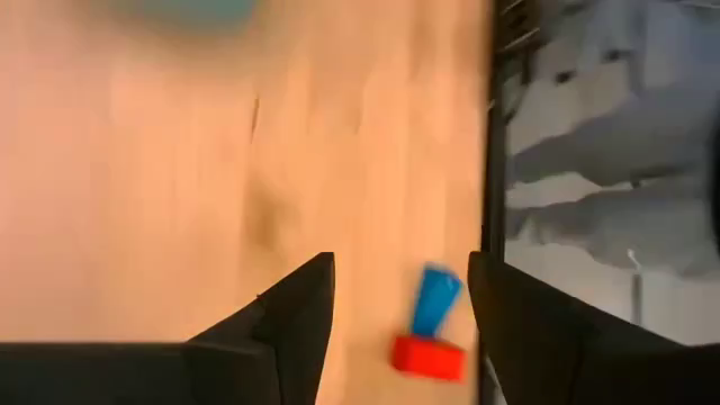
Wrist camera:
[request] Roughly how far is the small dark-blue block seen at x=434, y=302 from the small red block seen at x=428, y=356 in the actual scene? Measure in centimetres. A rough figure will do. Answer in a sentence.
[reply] The vector from the small dark-blue block seen at x=434, y=302 to the small red block seen at x=428, y=356 has a length of 5 centimetres.
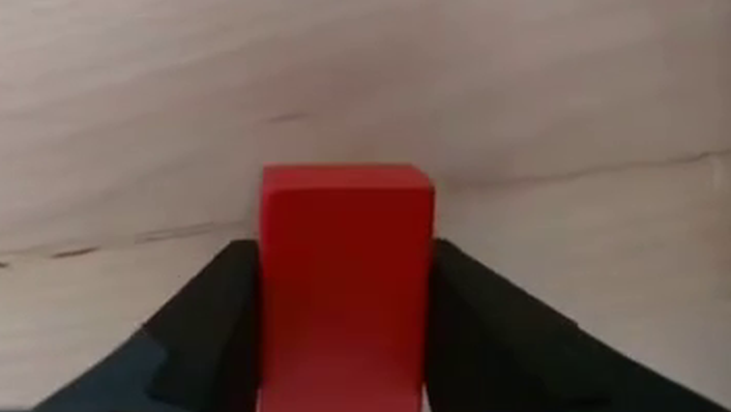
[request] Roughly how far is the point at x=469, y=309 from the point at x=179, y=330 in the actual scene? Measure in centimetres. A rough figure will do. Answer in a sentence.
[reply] The vector from the point at x=469, y=309 to the point at x=179, y=330 has a length of 3 centimetres.
